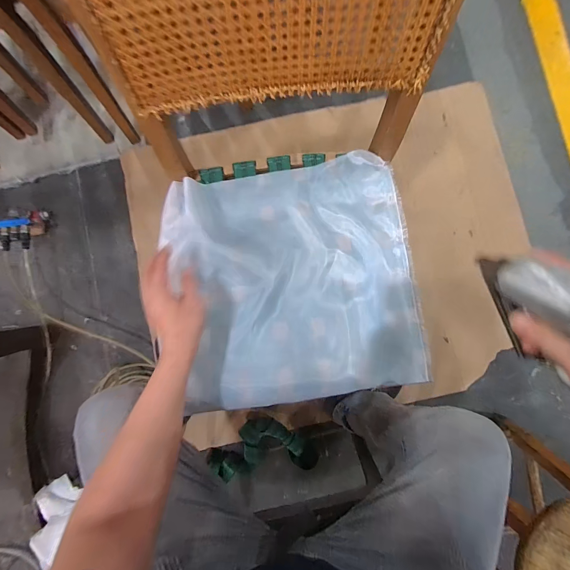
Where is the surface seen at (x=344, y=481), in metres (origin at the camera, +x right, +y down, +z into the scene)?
(0.176, 0.586, 0.933)

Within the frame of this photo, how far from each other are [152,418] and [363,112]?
1.084 metres

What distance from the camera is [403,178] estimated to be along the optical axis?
106.7 cm

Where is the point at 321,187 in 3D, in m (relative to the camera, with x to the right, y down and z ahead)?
(0.070, -0.190, 0.609)

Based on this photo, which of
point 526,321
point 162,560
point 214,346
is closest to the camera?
point 526,321

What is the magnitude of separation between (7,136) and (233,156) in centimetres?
73.0

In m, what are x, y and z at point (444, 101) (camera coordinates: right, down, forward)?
(0.551, -0.635, 1.083)

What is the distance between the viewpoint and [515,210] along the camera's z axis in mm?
995

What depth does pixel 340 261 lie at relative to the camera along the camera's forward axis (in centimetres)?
58.0

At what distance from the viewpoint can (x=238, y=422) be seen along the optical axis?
97.2 cm

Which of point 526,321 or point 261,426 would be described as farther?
point 261,426

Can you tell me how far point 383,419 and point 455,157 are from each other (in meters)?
0.875

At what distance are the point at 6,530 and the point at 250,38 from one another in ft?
4.620

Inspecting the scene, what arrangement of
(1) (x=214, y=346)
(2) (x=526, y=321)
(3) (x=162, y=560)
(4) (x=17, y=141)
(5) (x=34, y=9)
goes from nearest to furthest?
1. (2) (x=526, y=321)
2. (3) (x=162, y=560)
3. (1) (x=214, y=346)
4. (5) (x=34, y=9)
5. (4) (x=17, y=141)

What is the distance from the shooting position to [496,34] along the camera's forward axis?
43.92 inches

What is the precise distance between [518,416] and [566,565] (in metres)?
0.512

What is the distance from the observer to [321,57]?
16.27 inches

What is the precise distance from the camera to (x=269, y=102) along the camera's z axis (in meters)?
1.091

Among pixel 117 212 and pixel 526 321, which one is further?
pixel 117 212

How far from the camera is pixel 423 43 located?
0.398m

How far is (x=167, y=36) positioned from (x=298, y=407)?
92.2cm

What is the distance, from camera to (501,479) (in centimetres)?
46.5

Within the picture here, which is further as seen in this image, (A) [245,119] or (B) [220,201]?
(A) [245,119]
